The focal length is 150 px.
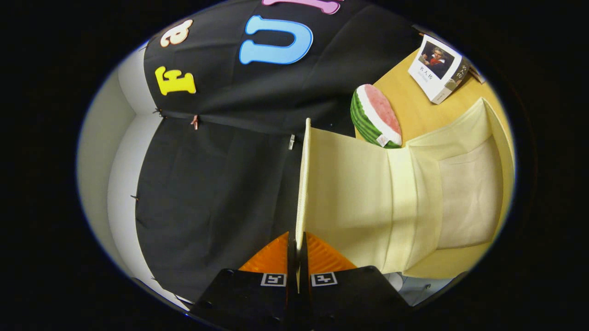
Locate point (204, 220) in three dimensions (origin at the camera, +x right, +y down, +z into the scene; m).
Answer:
(-0.543, 0.327, 0.704)

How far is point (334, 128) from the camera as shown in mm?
942

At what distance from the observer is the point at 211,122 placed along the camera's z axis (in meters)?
0.892

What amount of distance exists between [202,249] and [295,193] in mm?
713

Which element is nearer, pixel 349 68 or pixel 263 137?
pixel 349 68

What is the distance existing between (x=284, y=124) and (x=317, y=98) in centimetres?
31.3

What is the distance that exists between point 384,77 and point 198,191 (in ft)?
3.956

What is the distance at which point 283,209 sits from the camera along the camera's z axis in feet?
2.735

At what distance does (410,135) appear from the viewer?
0.371m

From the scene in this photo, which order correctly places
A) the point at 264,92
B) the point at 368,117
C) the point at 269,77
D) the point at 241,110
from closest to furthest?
the point at 368,117 → the point at 269,77 → the point at 264,92 → the point at 241,110

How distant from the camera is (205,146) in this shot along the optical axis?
840 mm

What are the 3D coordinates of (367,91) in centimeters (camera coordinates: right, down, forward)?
(23.5, -31.4, 40.6)

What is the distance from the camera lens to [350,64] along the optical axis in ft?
1.608

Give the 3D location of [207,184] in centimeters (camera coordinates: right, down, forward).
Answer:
(-53.9, 8.9, 77.7)

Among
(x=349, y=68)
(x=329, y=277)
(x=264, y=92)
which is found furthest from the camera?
(x=264, y=92)

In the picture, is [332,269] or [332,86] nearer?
[332,269]

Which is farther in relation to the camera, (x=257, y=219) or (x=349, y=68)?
(x=257, y=219)

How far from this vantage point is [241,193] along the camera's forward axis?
0.812 metres

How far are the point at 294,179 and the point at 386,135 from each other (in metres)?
0.621

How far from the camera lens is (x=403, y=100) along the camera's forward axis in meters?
0.387

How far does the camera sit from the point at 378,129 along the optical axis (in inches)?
15.38

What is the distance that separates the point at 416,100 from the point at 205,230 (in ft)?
3.898

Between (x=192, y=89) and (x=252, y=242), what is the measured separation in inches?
45.57
